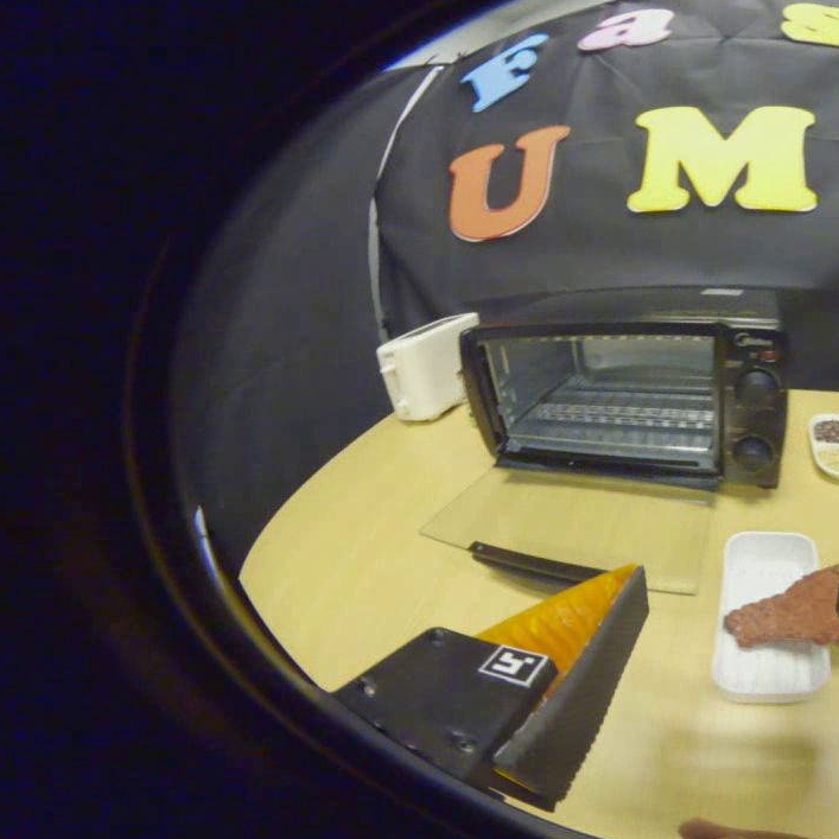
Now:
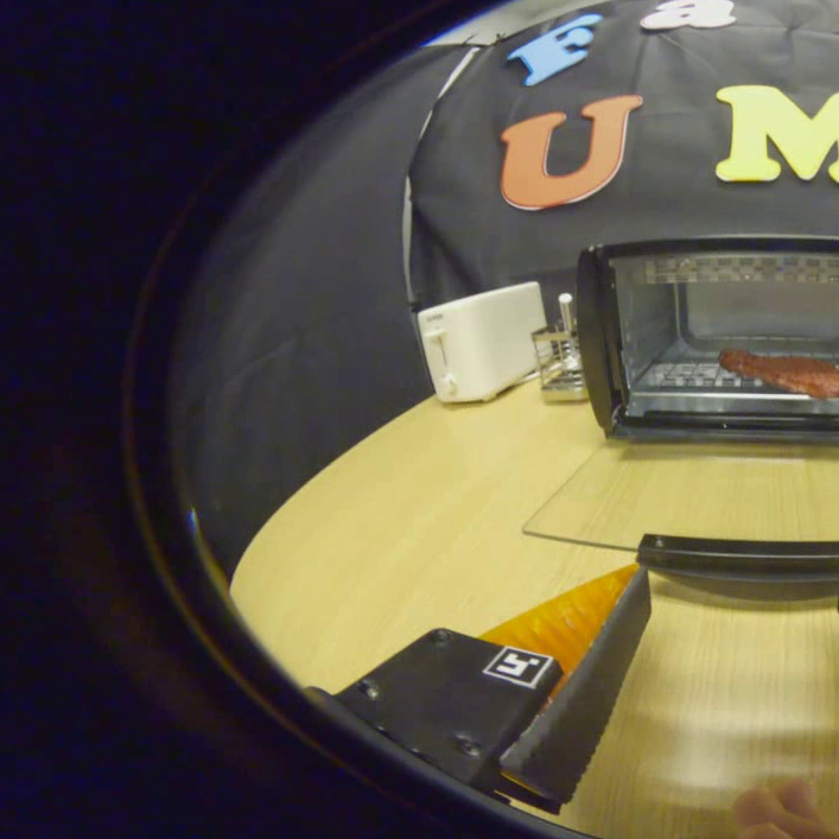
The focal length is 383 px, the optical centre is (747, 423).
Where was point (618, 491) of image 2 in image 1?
[493, 508]
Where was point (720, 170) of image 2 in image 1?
[632, 201]
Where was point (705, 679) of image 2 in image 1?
hidden
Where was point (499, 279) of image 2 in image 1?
[449, 304]
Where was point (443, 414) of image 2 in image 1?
[401, 430]
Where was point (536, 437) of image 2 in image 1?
[464, 456]
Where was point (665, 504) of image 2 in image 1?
[519, 521]
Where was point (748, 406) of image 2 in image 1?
[593, 448]
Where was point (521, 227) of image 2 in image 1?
[467, 255]
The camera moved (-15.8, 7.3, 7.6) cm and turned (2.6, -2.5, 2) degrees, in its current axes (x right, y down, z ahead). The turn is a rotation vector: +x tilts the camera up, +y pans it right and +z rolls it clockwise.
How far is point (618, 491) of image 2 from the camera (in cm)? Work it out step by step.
In image 1: (493, 508)
Lens distortion: too large to triangulate
Depth by eye: about 27.1 cm
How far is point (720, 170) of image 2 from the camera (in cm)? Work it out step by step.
In image 1: (632, 201)
Lens distortion: too large to triangulate
Depth by eye: about 53.9 cm
